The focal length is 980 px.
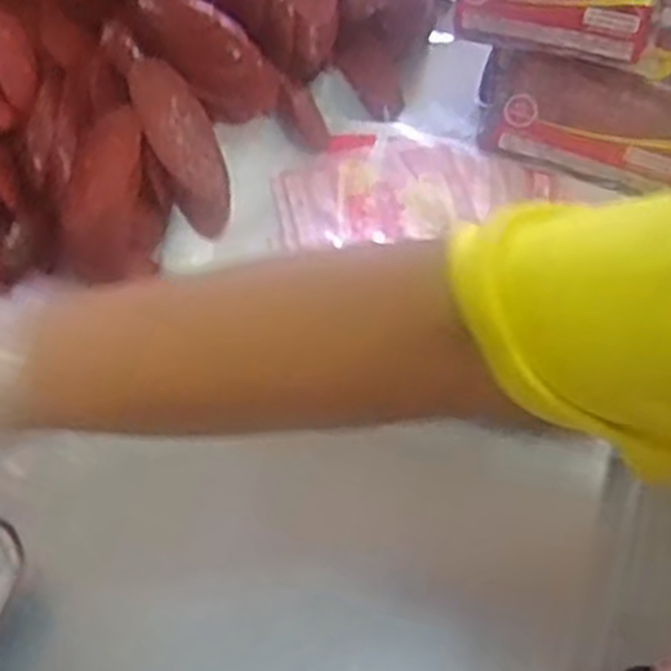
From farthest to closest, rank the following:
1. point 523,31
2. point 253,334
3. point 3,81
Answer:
point 523,31 → point 3,81 → point 253,334

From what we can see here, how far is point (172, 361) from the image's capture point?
33.9 cm

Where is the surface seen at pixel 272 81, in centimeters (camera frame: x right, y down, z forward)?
(-4.0, -16.0, 61.9)

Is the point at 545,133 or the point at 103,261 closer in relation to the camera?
the point at 103,261

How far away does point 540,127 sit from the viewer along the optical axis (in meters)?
0.656

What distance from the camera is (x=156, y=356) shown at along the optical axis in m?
0.335

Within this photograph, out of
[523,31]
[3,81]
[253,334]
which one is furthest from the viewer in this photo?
[523,31]

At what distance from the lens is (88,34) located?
636 millimetres

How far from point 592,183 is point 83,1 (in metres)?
0.356

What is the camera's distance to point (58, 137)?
584 millimetres

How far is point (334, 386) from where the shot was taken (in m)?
0.356

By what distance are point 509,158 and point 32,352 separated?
431mm

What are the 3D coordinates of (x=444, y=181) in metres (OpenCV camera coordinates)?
(0.070, -0.099, 0.625)

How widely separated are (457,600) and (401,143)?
0.298 m

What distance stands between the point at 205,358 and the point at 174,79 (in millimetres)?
305

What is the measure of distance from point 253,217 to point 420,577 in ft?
0.770

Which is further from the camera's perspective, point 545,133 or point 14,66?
point 545,133

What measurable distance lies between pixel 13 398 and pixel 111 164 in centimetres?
30.2

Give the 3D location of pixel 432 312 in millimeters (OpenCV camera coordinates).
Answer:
(35, -8, 351)

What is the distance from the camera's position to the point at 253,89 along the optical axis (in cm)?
60.7

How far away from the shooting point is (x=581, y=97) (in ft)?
2.178

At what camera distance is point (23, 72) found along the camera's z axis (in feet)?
1.921
